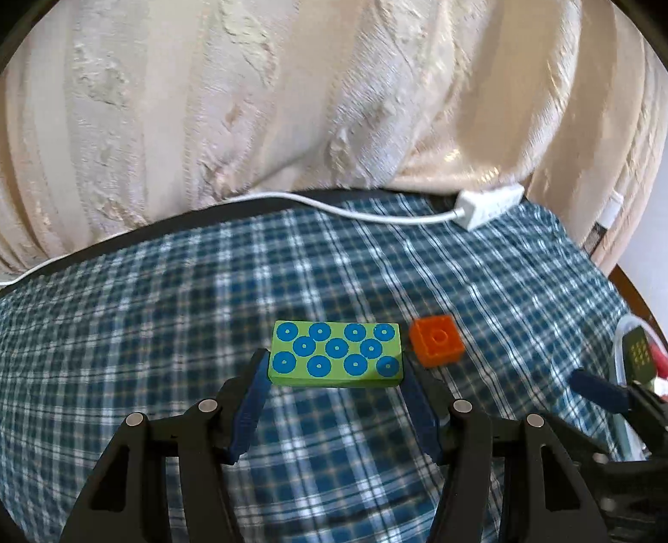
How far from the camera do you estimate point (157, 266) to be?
24.3cm

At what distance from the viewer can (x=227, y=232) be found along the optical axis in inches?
11.26

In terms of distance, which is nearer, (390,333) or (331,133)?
(390,333)

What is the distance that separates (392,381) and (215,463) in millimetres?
79

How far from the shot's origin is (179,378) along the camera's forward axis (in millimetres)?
161

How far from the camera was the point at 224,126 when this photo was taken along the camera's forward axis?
243mm

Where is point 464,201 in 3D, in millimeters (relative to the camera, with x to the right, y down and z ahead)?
(161, -88, 291)

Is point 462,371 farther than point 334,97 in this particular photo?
No

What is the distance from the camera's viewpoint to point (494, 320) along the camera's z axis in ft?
0.69

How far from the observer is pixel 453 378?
0.17 m

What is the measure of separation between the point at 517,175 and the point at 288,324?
32.3 centimetres

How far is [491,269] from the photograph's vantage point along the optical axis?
259 millimetres

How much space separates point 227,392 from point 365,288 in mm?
168

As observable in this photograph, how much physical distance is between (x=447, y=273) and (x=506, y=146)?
0.647 ft

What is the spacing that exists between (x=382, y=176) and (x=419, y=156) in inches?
2.87

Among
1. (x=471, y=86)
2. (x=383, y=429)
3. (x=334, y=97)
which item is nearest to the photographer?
(x=383, y=429)

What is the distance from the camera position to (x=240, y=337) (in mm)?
192

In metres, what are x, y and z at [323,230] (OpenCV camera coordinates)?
(-0.012, -0.046, 0.293)

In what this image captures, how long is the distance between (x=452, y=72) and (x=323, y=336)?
1.089 feet

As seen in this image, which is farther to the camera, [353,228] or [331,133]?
[353,228]

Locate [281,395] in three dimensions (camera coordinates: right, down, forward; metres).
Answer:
(-0.036, 0.083, 0.161)

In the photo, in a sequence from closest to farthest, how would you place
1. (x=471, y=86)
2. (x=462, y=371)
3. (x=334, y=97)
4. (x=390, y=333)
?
(x=390, y=333) < (x=462, y=371) < (x=334, y=97) < (x=471, y=86)

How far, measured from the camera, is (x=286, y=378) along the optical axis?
104 mm
